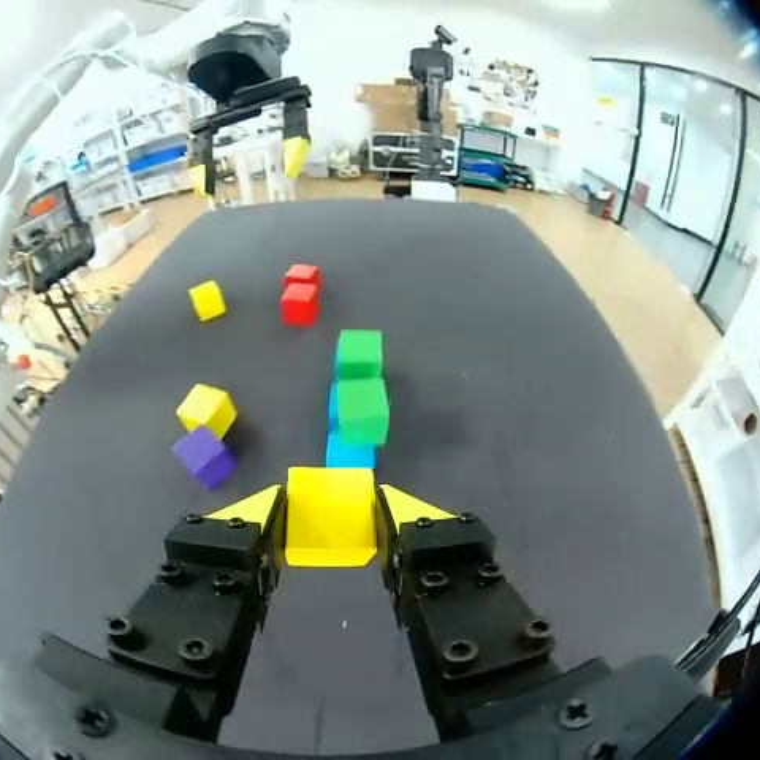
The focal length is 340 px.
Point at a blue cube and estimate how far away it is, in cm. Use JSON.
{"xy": [341, 455], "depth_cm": 20.5}
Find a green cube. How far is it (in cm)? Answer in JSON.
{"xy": [361, 399], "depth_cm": 19.8}
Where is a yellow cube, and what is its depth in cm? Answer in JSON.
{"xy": [208, 404], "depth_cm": 23.6}
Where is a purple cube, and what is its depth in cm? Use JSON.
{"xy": [203, 455], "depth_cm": 20.5}
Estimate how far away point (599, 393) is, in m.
0.262
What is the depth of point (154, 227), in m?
2.868
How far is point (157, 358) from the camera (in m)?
0.319
